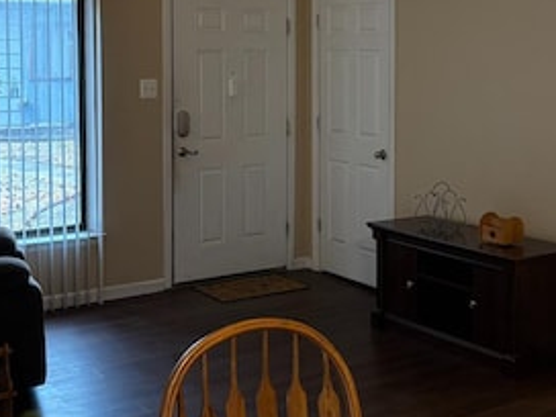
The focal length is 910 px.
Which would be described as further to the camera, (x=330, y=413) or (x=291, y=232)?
(x=291, y=232)

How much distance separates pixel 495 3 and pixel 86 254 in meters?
2.77

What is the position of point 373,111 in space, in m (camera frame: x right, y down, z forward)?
(0.60, -0.61, 5.66)

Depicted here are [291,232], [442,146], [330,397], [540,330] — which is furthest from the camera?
[291,232]

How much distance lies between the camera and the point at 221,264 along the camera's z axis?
19.9ft

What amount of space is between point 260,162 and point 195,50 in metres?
0.89

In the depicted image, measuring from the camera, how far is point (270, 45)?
6.02m

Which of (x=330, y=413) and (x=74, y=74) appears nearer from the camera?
(x=330, y=413)

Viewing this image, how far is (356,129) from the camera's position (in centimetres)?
582

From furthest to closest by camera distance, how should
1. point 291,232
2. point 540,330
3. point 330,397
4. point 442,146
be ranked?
1. point 291,232
2. point 442,146
3. point 540,330
4. point 330,397

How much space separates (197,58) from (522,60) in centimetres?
213

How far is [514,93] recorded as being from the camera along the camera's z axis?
15.3 feet

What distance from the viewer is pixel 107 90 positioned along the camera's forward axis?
5437 mm

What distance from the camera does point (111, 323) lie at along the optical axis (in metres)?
5.18

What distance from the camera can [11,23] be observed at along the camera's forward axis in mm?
5070

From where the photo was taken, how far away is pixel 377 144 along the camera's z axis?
18.5ft

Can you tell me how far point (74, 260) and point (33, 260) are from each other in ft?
0.76

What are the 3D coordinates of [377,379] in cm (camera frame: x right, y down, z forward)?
(46, 78, 430)

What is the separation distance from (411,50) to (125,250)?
2.12 metres

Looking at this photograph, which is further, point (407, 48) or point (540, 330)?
point (407, 48)

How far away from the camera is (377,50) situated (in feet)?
18.2

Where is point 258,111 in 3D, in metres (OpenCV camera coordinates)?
(-0.13, -0.65, 6.06)

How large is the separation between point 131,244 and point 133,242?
2 centimetres
